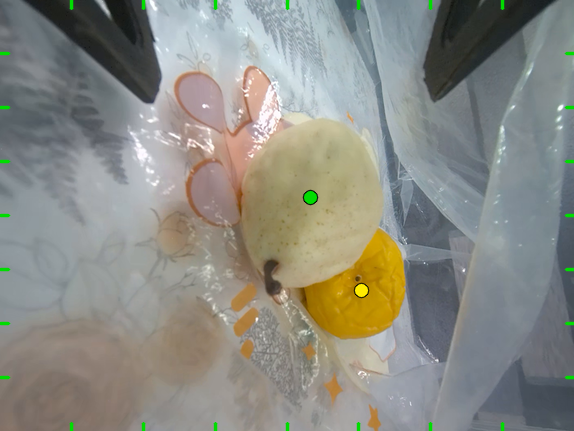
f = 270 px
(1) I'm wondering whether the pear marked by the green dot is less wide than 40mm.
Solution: no
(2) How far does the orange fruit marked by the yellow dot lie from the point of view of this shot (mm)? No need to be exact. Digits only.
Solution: 167
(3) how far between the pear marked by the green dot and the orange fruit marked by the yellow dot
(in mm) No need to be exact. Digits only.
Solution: 71
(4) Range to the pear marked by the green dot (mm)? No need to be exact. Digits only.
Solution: 124
